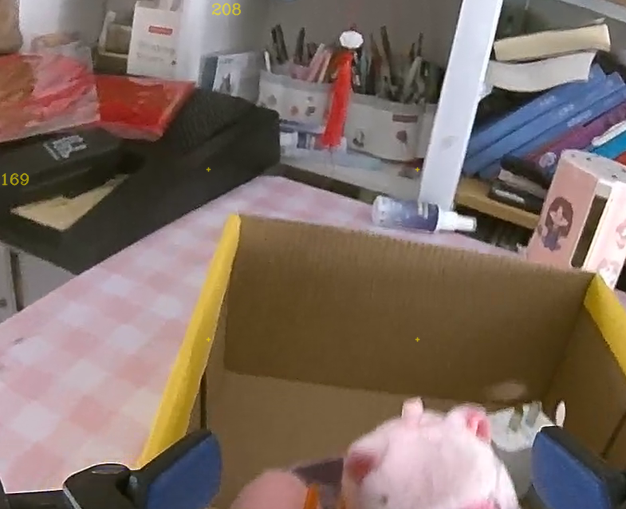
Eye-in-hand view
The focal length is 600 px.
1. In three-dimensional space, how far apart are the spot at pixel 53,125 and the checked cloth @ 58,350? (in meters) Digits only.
0.362
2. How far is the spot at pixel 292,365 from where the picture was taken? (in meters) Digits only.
0.392
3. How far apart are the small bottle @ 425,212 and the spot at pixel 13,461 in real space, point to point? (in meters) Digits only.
0.484
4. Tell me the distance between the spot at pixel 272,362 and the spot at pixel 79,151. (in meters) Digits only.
0.332
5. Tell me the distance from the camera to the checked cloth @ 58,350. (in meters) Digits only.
0.389
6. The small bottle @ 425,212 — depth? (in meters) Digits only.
0.644
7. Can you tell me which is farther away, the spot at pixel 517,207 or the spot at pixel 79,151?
spot at pixel 517,207
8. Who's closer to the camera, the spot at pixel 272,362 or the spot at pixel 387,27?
spot at pixel 272,362
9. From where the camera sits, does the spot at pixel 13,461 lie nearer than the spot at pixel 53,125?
yes
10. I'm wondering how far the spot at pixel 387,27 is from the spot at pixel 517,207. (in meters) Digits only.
0.400
